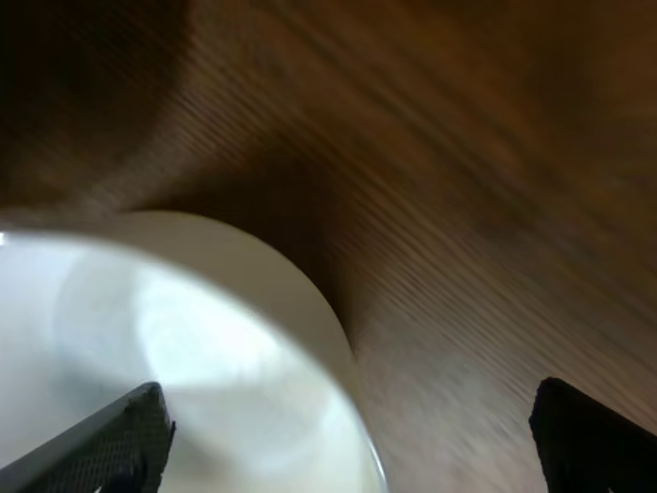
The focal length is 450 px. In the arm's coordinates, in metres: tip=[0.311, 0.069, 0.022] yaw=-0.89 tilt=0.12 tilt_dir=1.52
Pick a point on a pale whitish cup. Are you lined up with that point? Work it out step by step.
Pale whitish cup: pixel (67, 315)
Spot straight below the gripper: (363, 320)
Error right in the picture ≈ -0.087 m
Error up in the picture ≈ -0.001 m
Picture right, in the arm's axes = (cos(yaw), sin(yaw)) = (cos(-0.89), sin(-0.89)) = (0.629, -0.777)
Picture up, in the arm's axes = (-sin(yaw), cos(yaw)) = (0.777, 0.629)
Move = error right × picture right + error up × picture up = -0.087 × (0.629, -0.777) + (-0.001) × (0.777, 0.629) = (-0.055, 0.067) m
Goal = tip + move = (0.311, 0.069) + (-0.055, 0.067) = (0.256, 0.136) m
Length of the move = √((-0.055)² + 0.067²) = 0.087 m
Lined up (within 0.02 m)? 0.087 ≥ 0.02, so no
